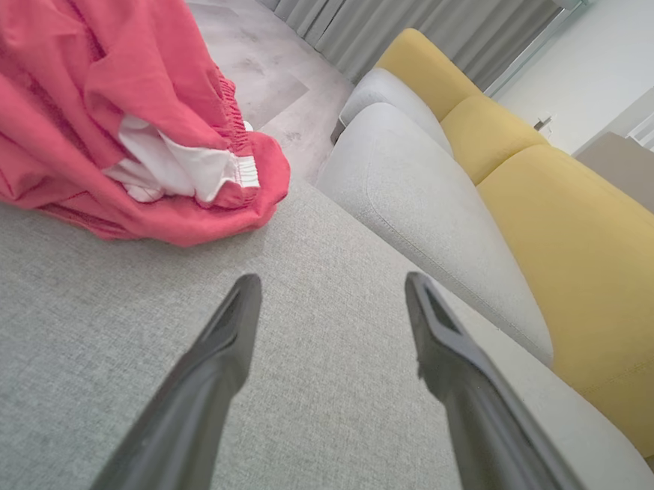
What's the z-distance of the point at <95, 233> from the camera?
approx. 19 cm

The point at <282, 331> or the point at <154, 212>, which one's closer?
the point at <154, 212>

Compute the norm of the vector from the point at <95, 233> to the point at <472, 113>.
approx. 243 cm

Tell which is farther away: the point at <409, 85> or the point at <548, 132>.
the point at <409, 85>

